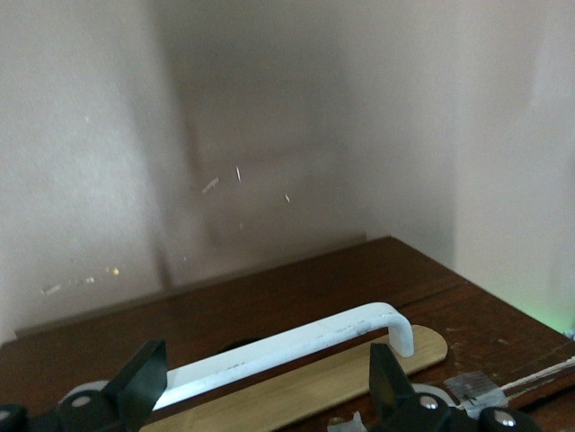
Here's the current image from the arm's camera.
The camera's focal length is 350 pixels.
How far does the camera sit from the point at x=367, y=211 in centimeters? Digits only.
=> 33.0
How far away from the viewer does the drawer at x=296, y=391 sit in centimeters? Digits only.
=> 18.0
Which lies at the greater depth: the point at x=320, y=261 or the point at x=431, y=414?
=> point at x=320, y=261
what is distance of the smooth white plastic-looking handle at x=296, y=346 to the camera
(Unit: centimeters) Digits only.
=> 16.1
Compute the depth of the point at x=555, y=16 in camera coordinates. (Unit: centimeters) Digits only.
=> 33.1
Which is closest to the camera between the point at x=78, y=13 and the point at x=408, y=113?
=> point at x=78, y=13
